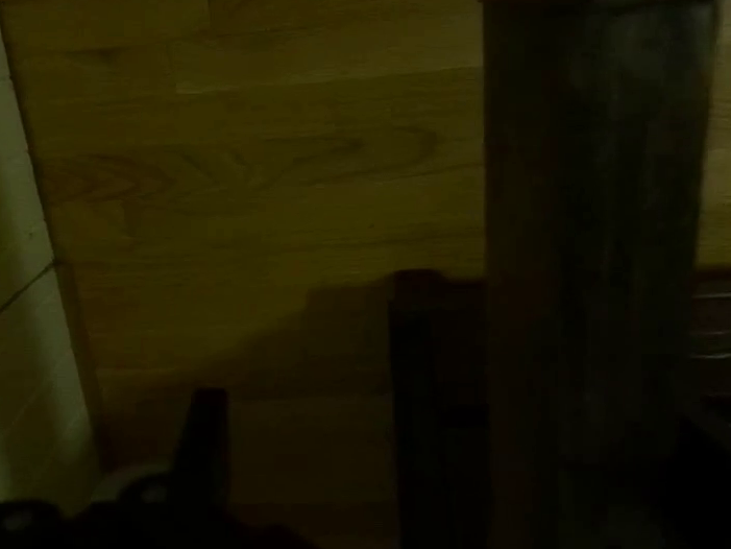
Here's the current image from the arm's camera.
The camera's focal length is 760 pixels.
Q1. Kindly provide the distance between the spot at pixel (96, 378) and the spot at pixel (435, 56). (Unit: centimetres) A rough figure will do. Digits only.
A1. 60

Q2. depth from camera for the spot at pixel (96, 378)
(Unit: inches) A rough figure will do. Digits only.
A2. 40

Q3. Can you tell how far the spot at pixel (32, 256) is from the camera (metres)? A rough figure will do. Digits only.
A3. 0.88

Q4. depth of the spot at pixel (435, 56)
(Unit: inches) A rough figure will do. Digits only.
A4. 33

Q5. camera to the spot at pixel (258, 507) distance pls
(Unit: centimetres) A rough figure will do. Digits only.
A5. 108

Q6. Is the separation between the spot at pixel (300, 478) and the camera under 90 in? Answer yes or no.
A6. Yes.

